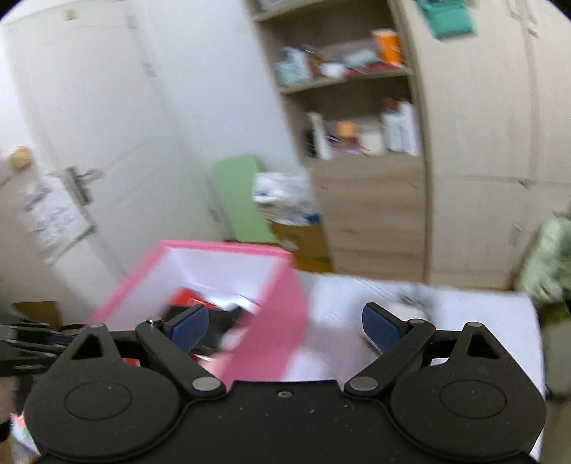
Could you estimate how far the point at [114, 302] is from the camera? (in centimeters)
Around 29.1 centimeters
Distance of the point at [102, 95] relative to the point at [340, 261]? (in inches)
Around 59.1 inches
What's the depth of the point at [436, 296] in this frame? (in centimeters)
Around 28.6 centimeters
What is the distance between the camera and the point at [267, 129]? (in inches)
Around 52.0 inches
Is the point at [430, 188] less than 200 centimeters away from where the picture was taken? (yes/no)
Yes
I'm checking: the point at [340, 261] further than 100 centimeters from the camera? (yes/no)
Yes
